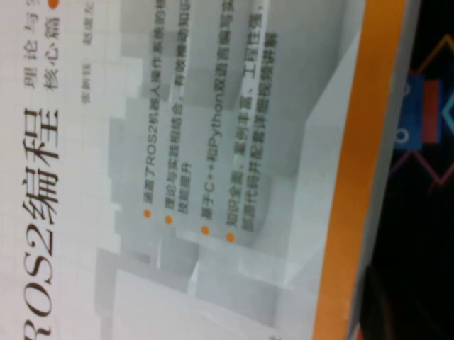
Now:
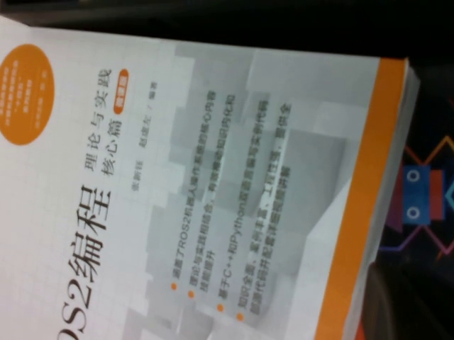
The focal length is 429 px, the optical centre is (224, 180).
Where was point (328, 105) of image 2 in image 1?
out of view
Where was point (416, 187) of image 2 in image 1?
[406, 103]
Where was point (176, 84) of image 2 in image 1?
out of view
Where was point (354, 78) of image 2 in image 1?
out of view
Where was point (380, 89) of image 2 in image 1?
out of view
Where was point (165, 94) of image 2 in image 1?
out of view
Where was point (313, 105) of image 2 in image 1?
out of view
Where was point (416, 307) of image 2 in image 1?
on the gripper
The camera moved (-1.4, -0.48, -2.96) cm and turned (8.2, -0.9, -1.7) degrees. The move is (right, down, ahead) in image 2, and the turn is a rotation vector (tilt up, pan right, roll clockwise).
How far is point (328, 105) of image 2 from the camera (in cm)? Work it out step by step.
Same point in image 1: out of view, so can't triangulate
Depth ≈ 12.1 cm
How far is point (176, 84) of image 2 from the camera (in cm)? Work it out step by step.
Same point in image 1: out of view, so can't triangulate
Depth ≈ 14.6 cm
